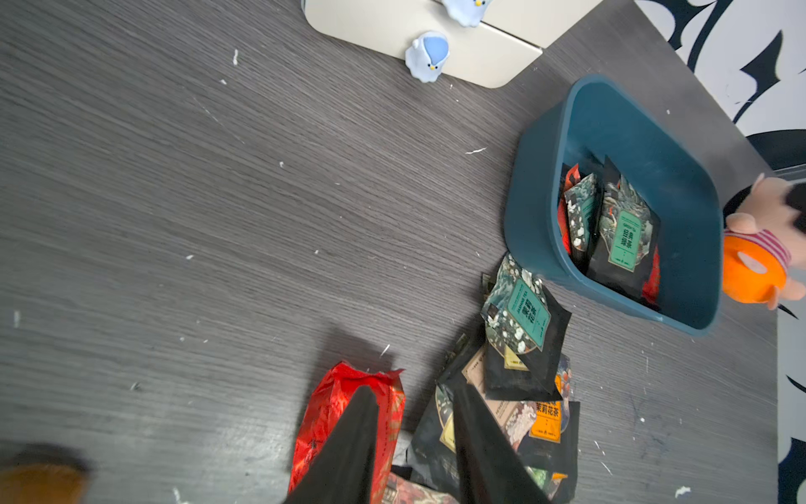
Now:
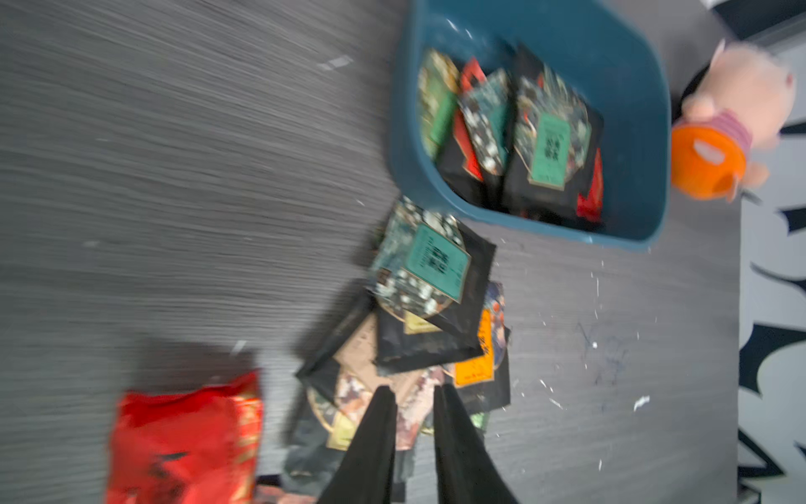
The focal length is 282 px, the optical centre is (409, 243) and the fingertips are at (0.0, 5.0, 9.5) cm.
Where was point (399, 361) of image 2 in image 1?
[500, 390]
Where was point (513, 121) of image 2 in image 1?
[600, 213]
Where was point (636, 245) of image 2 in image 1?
[694, 331]
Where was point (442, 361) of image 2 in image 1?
[528, 398]
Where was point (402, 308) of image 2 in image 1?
[503, 343]
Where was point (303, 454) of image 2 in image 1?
[424, 437]
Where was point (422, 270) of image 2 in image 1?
[518, 315]
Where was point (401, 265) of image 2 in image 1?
[504, 306]
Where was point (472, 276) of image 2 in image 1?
[551, 333]
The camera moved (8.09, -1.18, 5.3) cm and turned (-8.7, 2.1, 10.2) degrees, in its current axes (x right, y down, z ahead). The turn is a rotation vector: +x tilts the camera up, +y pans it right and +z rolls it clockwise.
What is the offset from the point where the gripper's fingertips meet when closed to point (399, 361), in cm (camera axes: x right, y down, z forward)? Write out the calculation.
Same point in image 1: (500, 390)
Lens distortion: small
Without the rotation = (500, 390) rotated by (8.7, -2.1, -10.2) degrees = (503, 322)
Shift in x = 503 − 399 = 104 px
Pixels from centre = 503 − 409 = 94 px
Depth = (focal length × move right − pixels from centre × move ahead) / shift = (282 × 8.09 − 94 × 5.3) / 104 = (2281.38 − 498.2) / 104 = 1783.18 / 104 = 17.1 cm
Right of the camera ≈ -0.6 cm
Down from the camera ≈ 6.7 cm
From the fingertips = (right, down, depth) − fingertips = (-0.6, 6.7, 17.1) − (0.0, 5.0, 9.5) = (-0.6, 1.7, 7.6) cm
Between the fingers? no
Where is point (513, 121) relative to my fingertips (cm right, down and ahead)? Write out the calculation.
Same point in image 1: (600, 213)
Lens distortion: small
Without the rotation = (600, 213) rotated by (8.7, -2.1, -10.2) degrees = (580, 137)
Shift in x = 580 − 513 = 67 px
Pixels from centre = 580 − 409 = 171 px
Depth = (focal length × move right − pixels from centre × move ahead) / shift = (282 × 8.09 − 171 × 5.3) / 67 = (2281.38 − 906.3) / 67 = 1375.08 / 67 = 20.5 cm
Right of the camera ≈ 7.5 cm
Down from the camera ≈ -8.3 cm
From the fingertips = (right, down, depth) − fingertips = (7.5, -8.3, 20.5) − (0.0, 5.0, 9.5) = (7.5, -13.3, 11.0) cm
Between the fingers? no
